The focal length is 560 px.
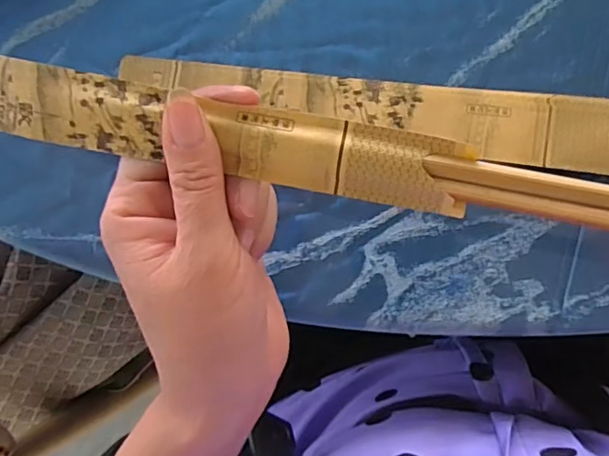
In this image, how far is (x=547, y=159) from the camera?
269mm

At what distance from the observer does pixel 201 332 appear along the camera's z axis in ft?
0.658

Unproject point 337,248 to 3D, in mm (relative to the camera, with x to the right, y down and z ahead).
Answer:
(17, 10, 294)

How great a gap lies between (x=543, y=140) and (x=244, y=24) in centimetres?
16.8

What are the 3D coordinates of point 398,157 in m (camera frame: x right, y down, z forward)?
(0.032, -0.024, 0.189)

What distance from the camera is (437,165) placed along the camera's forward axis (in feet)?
0.615

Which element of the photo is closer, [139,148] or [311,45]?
[139,148]

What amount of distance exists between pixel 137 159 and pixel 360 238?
0.419 feet

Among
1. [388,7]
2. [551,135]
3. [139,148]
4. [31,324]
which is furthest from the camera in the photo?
[31,324]

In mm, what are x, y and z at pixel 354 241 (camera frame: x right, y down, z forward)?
(26, 6, 293)

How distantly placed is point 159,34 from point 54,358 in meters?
0.366

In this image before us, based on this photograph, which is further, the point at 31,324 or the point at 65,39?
the point at 31,324

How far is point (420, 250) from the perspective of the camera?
288mm

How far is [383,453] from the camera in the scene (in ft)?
0.958

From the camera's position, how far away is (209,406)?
21.3cm

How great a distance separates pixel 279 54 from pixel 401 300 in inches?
5.78

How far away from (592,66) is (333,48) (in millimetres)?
132

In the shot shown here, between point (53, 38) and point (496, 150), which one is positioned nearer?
point (496, 150)

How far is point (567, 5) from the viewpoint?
0.926 ft

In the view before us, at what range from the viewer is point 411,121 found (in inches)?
10.90

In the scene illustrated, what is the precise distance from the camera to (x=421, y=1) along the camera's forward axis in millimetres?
293

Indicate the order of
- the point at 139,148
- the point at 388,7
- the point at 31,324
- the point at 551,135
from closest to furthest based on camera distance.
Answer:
the point at 139,148 → the point at 551,135 → the point at 388,7 → the point at 31,324

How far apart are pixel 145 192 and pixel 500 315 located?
182 mm
